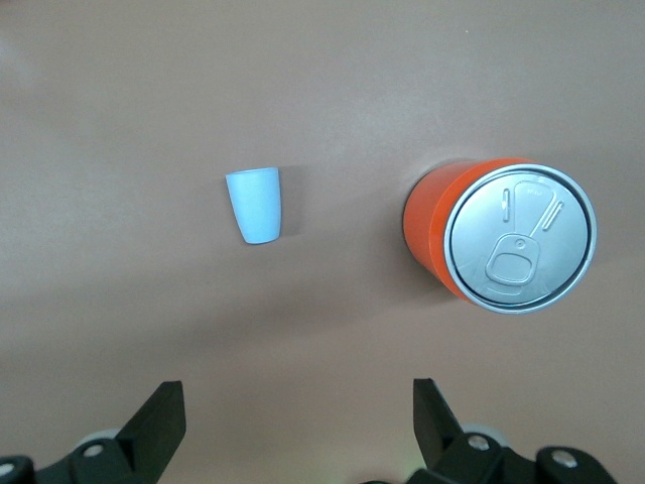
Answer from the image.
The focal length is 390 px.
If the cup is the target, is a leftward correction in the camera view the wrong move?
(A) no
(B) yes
A
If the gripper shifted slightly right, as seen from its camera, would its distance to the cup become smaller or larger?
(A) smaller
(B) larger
B
